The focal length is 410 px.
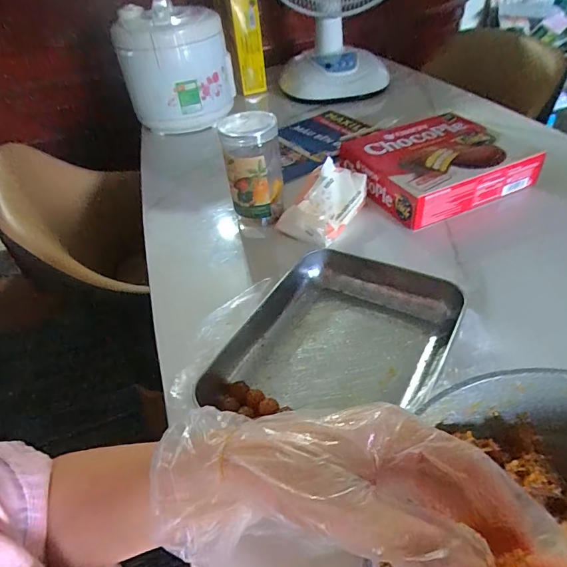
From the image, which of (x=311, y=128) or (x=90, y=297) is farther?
(x=311, y=128)

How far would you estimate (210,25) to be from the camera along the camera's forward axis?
0.85m

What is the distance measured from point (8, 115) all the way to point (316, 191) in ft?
3.30

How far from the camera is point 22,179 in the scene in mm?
908

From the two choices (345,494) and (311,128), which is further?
(311,128)

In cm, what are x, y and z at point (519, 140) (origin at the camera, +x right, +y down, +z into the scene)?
(41.7, -25.4, 72.9)

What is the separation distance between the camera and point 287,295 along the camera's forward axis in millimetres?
498

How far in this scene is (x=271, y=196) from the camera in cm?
63.6

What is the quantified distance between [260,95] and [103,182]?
0.48 meters

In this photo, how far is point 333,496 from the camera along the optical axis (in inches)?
7.56

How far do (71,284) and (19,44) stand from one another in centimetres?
68.8

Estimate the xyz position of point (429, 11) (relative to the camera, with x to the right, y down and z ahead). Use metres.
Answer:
(0.502, -0.935, 1.419)

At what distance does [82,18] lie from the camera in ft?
2.63

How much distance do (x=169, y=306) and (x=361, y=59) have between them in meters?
0.78

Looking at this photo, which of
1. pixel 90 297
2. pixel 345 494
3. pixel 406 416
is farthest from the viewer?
pixel 90 297

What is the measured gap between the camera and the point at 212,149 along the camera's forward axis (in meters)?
1.00

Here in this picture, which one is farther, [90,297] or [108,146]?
[108,146]

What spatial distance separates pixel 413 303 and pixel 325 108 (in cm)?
72.1

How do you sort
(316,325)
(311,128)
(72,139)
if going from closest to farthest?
1. (316,325)
2. (311,128)
3. (72,139)

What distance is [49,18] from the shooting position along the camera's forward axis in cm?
82.9

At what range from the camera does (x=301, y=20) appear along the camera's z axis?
1034 millimetres

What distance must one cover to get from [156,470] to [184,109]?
2.824ft

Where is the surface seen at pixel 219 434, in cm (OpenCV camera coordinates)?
(-3.8, 9.0, 24.5)
